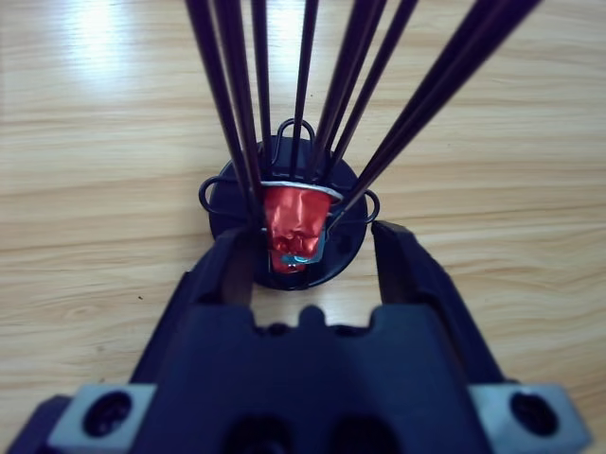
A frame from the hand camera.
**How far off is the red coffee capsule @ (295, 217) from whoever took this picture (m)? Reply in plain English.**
I'd say 0.098 meters.

